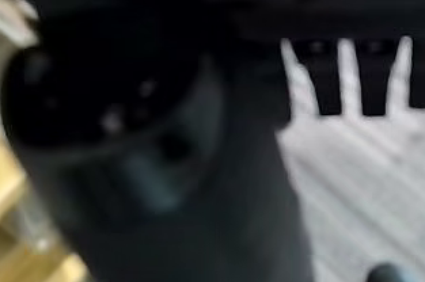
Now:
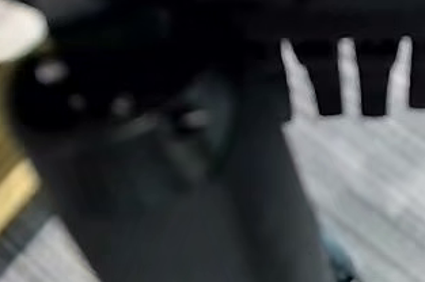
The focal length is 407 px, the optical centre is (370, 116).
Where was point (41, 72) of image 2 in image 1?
on the gripper
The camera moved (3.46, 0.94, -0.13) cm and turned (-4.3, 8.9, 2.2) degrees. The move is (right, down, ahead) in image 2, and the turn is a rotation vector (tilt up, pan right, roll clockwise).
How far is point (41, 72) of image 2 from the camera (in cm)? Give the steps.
Match in image 1: it moves with the camera, so can't triangulate
Depth by eye ≈ 6.5 cm
